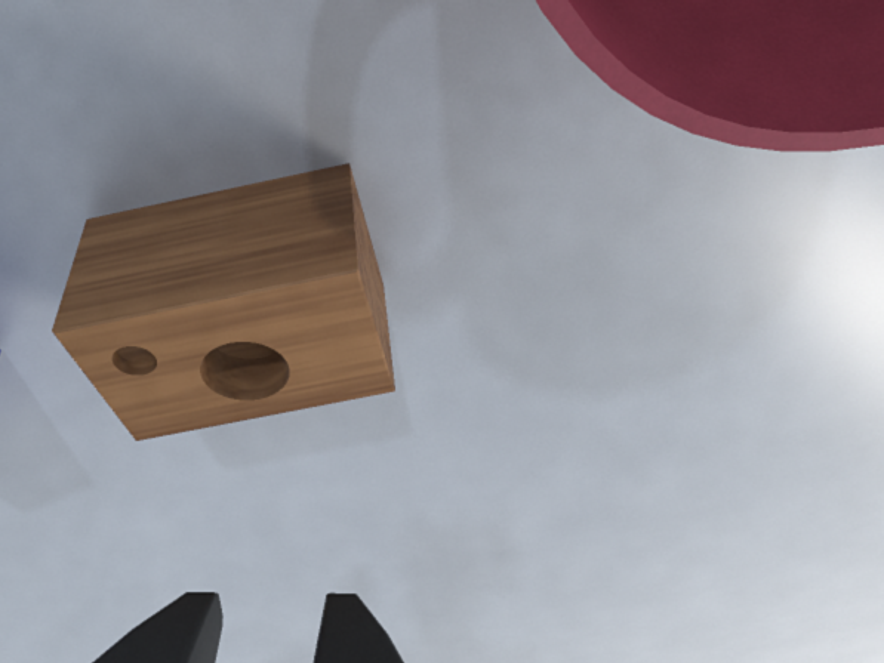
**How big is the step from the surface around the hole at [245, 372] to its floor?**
around 14 millimeters

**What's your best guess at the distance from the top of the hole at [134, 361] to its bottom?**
around 4 millimeters

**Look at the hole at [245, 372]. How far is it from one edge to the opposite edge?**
around 20 millimeters

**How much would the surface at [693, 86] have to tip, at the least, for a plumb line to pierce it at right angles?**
around 90 deg

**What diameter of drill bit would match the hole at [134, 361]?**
around 10 millimeters

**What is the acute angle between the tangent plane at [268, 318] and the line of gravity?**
around 90 deg

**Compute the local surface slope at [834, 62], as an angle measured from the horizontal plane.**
around 88 deg

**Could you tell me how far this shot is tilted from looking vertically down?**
around 46 deg

